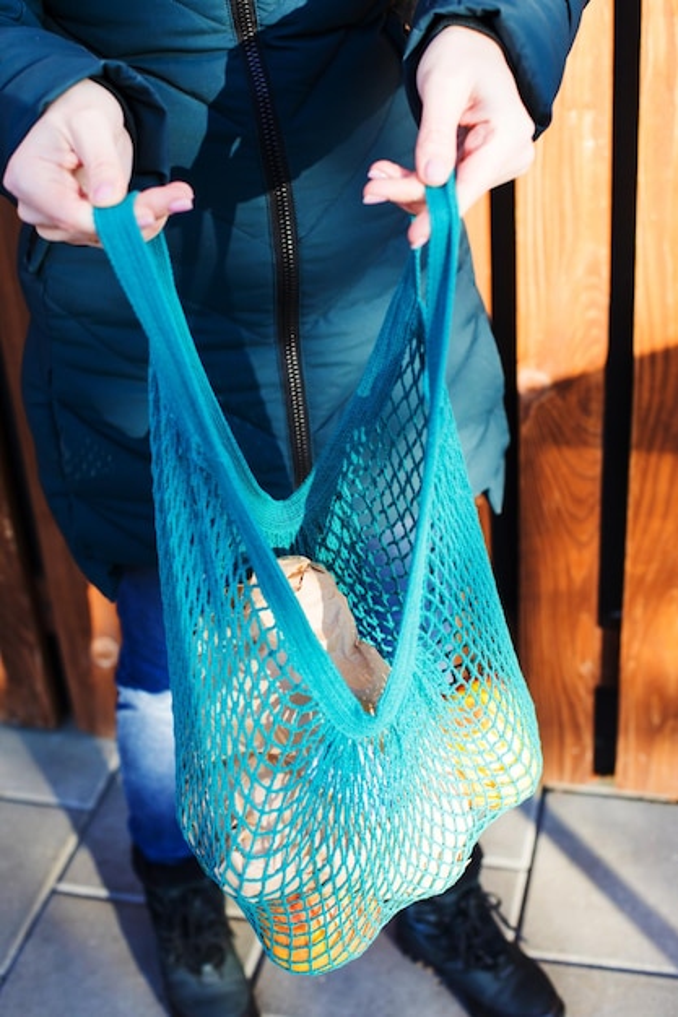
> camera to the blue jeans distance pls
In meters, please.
2.42
